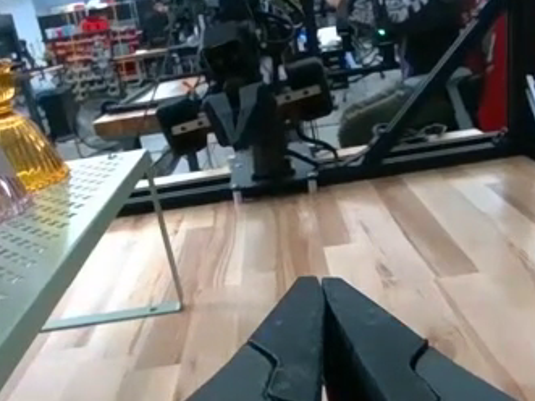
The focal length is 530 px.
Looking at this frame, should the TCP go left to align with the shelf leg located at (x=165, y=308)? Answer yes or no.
Yes
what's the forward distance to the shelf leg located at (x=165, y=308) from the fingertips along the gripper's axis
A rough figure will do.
34cm
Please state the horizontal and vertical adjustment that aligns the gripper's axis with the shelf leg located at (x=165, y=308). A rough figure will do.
11cm left / 19cm down
